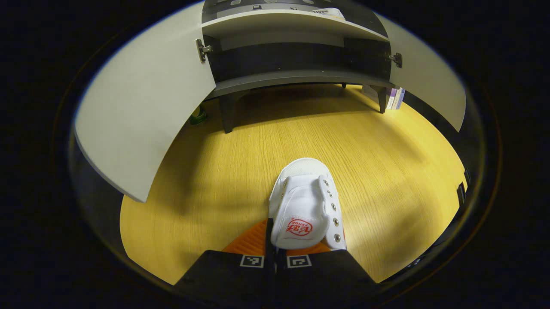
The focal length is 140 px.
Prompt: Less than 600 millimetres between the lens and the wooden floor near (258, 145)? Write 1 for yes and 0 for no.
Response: 1

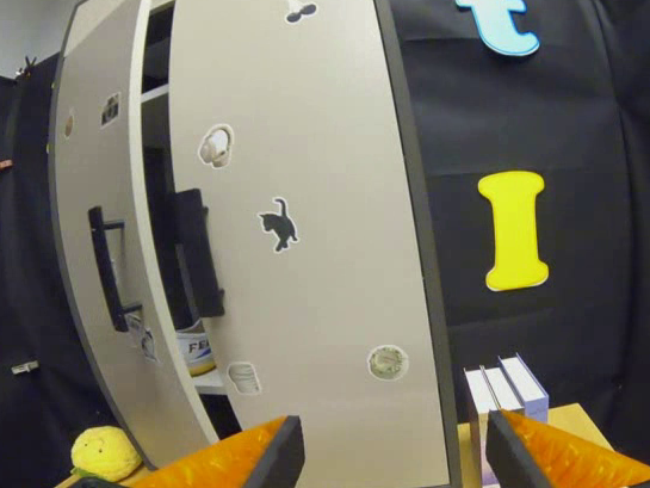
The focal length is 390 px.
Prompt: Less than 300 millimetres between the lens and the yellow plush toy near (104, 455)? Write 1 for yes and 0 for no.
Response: 0

